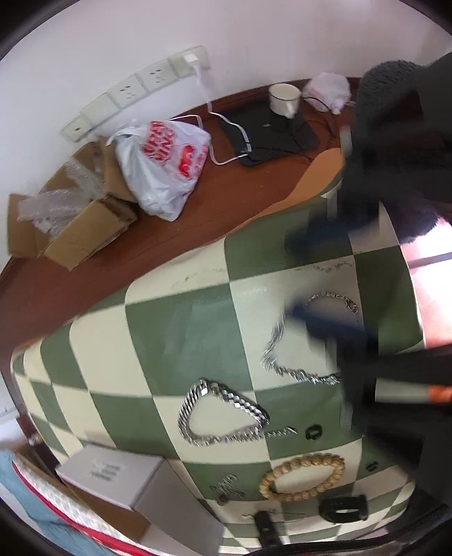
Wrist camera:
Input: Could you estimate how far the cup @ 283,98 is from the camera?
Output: 44.0 cm
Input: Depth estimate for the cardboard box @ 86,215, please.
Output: 43.6 cm
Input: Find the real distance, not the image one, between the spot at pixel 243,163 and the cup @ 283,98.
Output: 24.4 cm
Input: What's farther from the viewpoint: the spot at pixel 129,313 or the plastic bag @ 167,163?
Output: the plastic bag @ 167,163
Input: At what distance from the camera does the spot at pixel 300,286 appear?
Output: 12.7 cm
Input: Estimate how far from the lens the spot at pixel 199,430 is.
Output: 13.6 cm
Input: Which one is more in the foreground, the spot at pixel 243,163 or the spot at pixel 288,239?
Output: the spot at pixel 288,239
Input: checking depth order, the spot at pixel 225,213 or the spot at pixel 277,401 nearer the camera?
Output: the spot at pixel 277,401
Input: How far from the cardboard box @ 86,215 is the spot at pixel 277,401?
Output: 57.1 cm
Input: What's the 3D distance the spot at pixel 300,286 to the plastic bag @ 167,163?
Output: 47.4 cm
